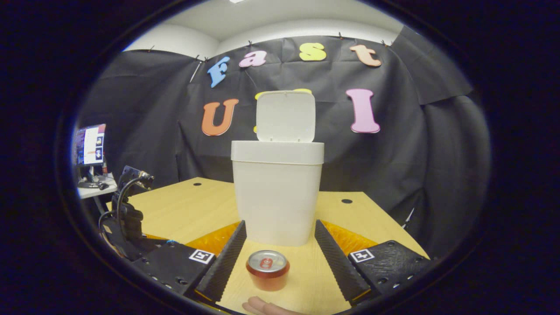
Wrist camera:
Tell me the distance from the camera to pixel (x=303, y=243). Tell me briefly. 32.3 cm, roughly.
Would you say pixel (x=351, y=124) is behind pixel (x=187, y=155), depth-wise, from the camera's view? No
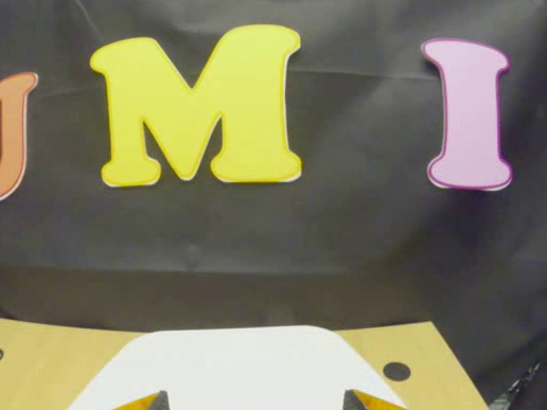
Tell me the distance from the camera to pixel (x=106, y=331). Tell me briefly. 64.3 cm, roughly.
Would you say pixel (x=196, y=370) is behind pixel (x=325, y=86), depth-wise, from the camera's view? No
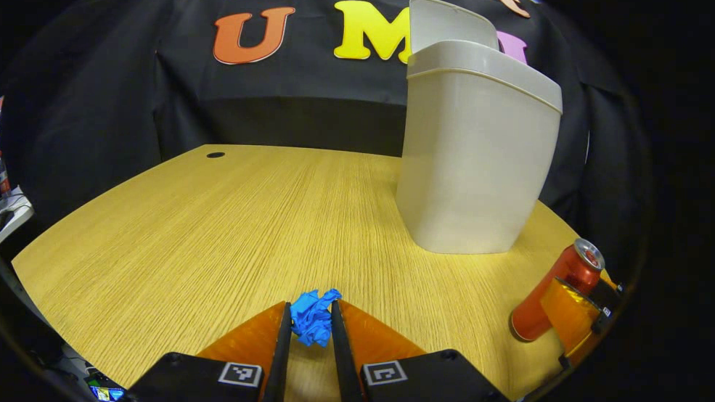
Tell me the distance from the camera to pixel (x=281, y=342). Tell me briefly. 8.6 cm, roughly.
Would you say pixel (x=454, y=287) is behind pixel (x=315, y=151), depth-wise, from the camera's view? No
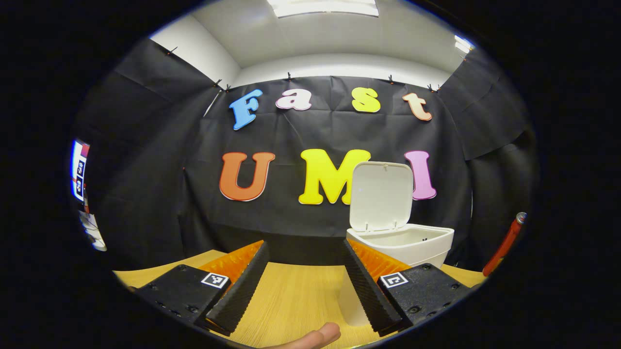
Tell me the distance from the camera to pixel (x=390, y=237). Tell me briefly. 31.4 cm, roughly.
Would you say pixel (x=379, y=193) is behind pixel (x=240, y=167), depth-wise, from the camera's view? No
